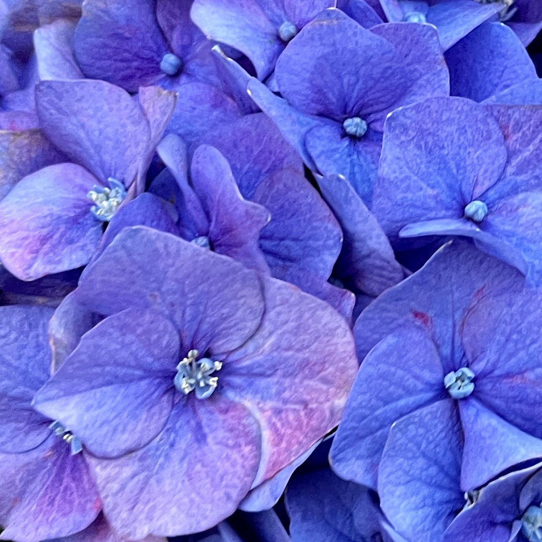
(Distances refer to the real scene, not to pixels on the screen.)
Quick check: how far is the spot at (217,11) from the spot at (439,407)? No need to be exact. Answer in a sentence. -> A straight line from the spot at (217,11) to the spot at (439,407) would be 8 cm long.
What is the distance between the camera and the spot at (439,407)? No need to be exact. Answer in a sentence. -> The camera sees the spot at (439,407) at a depth of 24 cm.
Along the viewing direction, how far away is the purple-tinged petal seen at (291,374)? No need to be exact. Answer in a sentence. -> From the lens, the purple-tinged petal seen at (291,374) is about 24 cm away.
Compute the depth of the spot at (97,352) in camera coordinates. No need to be exact. Answer in a sentence. -> In this image, the depth of the spot at (97,352) is roughly 23 cm.
What distance is the spot at (166,460) from the camera at? No need to be exact. Tell me briefly. -> The spot at (166,460) is at a depth of 24 cm.
Between the spot at (97,352) and the spot at (166,460), what's the distance? No need to be exact. Answer in a sentence. -> Going straight from the spot at (97,352) to the spot at (166,460) covers 2 cm.
